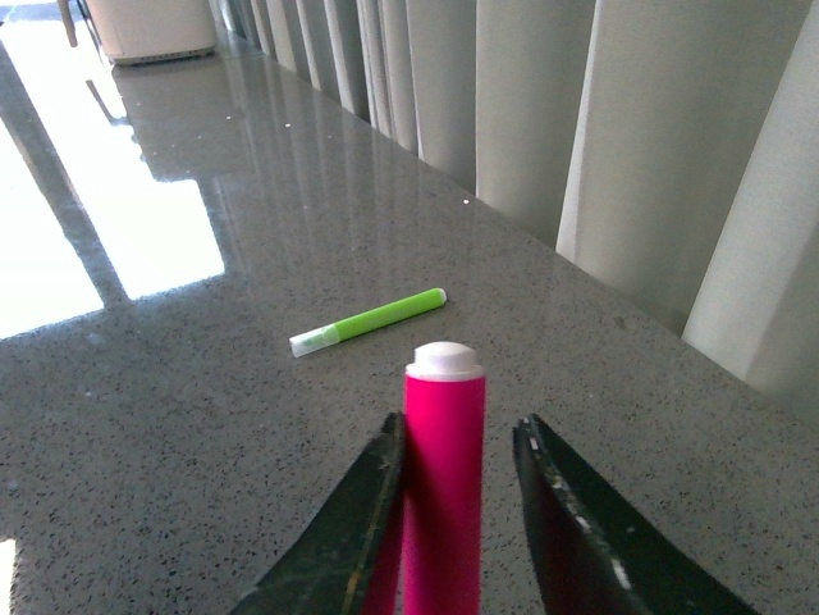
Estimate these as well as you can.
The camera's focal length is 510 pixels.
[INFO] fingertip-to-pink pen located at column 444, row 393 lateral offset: 0.2 cm to the left
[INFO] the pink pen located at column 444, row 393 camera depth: 8.9 cm
